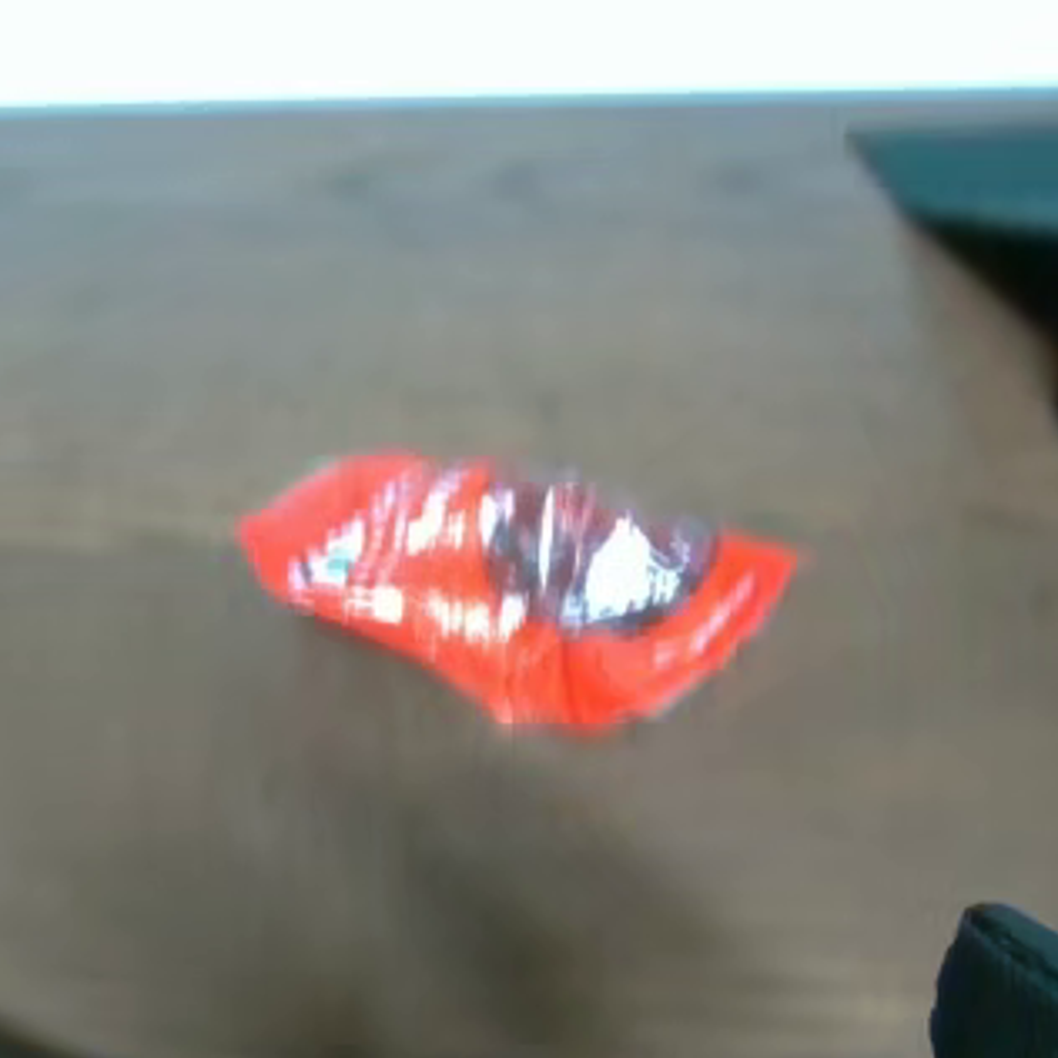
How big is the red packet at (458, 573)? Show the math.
Actual size ≈ 14.8 cm
Edge pixels: (263, 510), (725, 661)
Size in the image = sqrt((725 - 263)^2 + (661 - 510)^2) = 486 px
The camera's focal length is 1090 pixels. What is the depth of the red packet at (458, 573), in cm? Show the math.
Depth = focal length * actual size / size in the image = 1090 * 14.8 / 486 = 33.2 cm
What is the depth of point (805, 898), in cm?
29.7
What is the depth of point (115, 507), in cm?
39.9
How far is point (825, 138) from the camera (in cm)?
57.5
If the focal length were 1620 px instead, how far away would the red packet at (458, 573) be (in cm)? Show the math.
Depth = focal length * actual size / size in the image = 1620 * 14.8 / 486 = 49.3 cm
